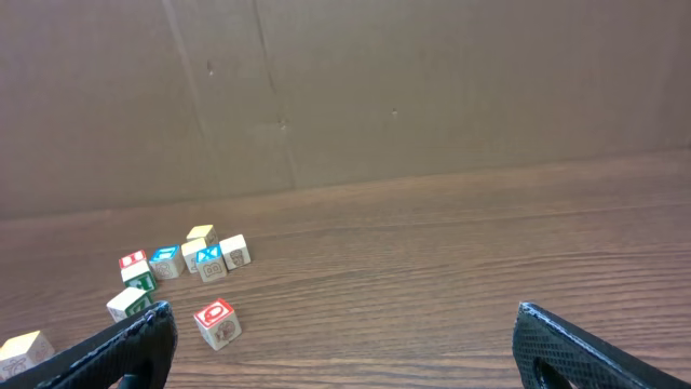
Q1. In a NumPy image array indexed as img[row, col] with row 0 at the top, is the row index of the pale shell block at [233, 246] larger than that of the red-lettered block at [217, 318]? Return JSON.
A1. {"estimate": "no"}

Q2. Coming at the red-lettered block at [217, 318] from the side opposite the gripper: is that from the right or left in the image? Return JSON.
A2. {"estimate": "left"}

